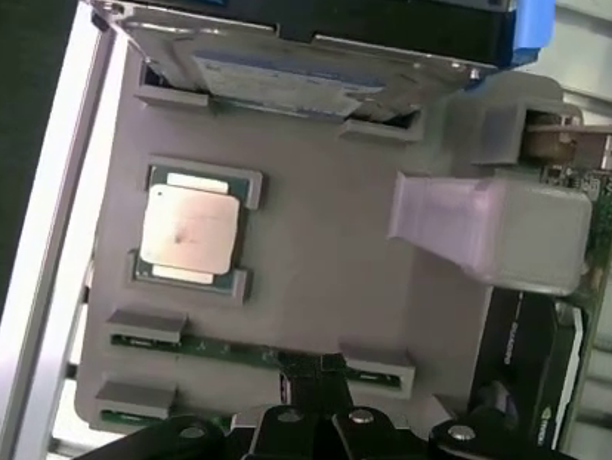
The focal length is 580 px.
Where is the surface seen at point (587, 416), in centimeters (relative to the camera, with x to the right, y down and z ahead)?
(15.1, 10.0, 32.0)

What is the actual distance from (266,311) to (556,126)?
15.5 centimetres

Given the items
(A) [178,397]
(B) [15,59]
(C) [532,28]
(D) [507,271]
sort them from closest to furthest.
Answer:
(C) [532,28] < (D) [507,271] < (A) [178,397] < (B) [15,59]

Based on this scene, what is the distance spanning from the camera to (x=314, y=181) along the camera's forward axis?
0.284 m

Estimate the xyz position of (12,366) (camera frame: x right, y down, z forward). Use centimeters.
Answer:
(-14.7, 6.8, 29.1)

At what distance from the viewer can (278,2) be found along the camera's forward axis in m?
0.133

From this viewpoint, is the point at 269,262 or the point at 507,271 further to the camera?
the point at 269,262

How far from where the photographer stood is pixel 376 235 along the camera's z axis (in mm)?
289

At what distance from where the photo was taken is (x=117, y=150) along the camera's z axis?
0.279 metres

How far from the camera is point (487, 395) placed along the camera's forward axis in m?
0.263

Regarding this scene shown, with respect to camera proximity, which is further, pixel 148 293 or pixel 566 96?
pixel 566 96

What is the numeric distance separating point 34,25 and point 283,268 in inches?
40.39

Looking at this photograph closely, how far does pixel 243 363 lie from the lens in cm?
28.8

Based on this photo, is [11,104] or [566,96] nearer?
[566,96]

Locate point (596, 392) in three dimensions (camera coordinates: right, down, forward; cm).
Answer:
(15.5, 8.7, 31.9)

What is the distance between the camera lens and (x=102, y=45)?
278mm

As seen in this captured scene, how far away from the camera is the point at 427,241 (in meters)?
0.226

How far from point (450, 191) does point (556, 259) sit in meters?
0.050

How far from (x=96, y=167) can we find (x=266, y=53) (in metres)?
0.160

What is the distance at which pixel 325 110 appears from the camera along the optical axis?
0.784ft

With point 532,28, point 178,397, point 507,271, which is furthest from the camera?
point 178,397

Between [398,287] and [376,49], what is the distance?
172mm

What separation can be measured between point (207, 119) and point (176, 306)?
3.63 inches
